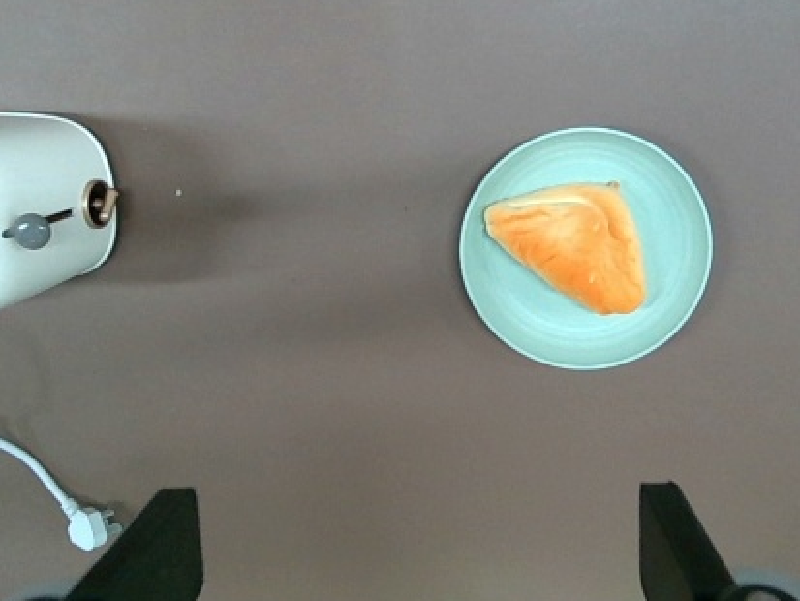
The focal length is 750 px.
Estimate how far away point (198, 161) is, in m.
0.623
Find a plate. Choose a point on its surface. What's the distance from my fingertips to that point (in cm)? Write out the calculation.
Where the fingertips would meet: at (426, 479), depth ≈ 15.5 cm
Plate: at (539, 322), depth ≈ 62.2 cm
Forward = object depth - fingertip depth = 62.2 - 15.5 = 46.7 cm
Right of the fingertips ≈ 6.4 cm
Down from the fingertips ≈ 3.0 cm
Total distance = √(forward² + right² + down²) = √(46.7² + 6.4² + 3.0²) = 47.2 cm
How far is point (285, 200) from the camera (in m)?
0.625
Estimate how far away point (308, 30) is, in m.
0.593
